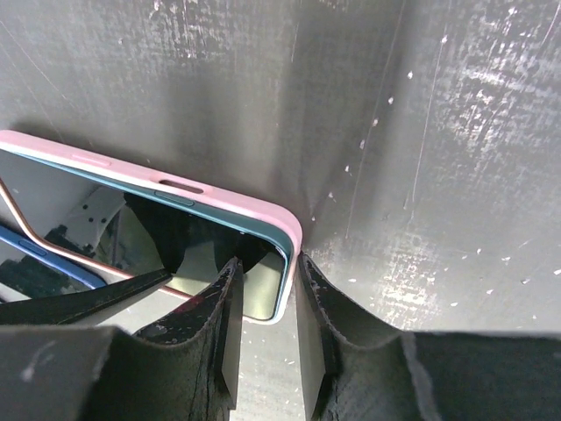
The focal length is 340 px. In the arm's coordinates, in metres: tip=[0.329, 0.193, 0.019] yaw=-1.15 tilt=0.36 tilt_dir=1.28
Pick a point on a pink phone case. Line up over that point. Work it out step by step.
Pink phone case: at (230, 197)
Spot straight below the gripper: (271, 260)
Offset right in the image ≈ -0.019 m
Offset up in the image ≈ 0.027 m
Image right, in the arm's axes = (cos(yaw), sin(yaw)) = (cos(-1.15), sin(-1.15)) = (0.408, -0.913)
Image up, in the arm's axes = (-sin(yaw), cos(yaw)) = (0.913, 0.408)
Move = offset right * image right + offset up * image up = -0.019 * (0.408, -0.913) + 0.027 * (0.913, 0.408) = (0.017, 0.028) m
Target = tip + move = (0.329, 0.193) + (0.017, 0.028) = (0.346, 0.221) m
Length of the move = sqrt(0.017^2 + 0.028^2) = 0.033 m
Already lined up (within 0.02 m)? 0.033 >= 0.02, so no
